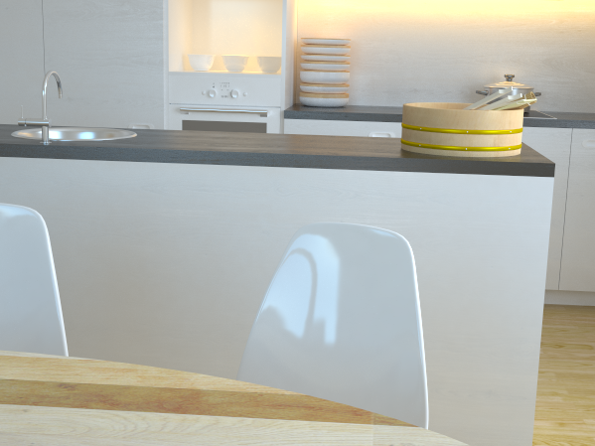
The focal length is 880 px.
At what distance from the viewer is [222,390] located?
4.49 ft

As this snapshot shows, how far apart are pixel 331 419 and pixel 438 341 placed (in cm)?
141

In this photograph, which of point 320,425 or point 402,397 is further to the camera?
point 402,397

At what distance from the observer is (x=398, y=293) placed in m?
1.75

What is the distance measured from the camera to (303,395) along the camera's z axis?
1.35m

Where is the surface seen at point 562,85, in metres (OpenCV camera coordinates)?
(1.44, -0.75, 4.76)

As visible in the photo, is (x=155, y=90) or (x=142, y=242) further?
(x=155, y=90)

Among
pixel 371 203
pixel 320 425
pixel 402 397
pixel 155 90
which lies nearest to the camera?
pixel 320 425

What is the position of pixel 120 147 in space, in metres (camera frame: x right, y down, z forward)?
(-0.52, -0.22, 2.61)

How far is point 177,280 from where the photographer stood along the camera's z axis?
8.74 ft

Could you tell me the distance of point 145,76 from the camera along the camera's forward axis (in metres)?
4.37

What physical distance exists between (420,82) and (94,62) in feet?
5.70

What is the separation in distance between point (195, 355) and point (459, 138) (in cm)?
104

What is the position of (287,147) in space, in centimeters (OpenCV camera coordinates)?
(-3, -23, 272)

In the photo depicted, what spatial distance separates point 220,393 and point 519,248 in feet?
4.69

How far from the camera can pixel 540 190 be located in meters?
2.51

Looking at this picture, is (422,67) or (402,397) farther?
(422,67)

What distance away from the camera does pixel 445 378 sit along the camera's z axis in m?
2.65

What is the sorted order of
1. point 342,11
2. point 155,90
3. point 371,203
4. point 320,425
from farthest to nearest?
point 342,11 → point 155,90 → point 371,203 → point 320,425

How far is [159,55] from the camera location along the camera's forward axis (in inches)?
171

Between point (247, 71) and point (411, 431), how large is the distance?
3834 millimetres

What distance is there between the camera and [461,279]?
2583 mm

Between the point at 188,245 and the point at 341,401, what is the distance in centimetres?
99
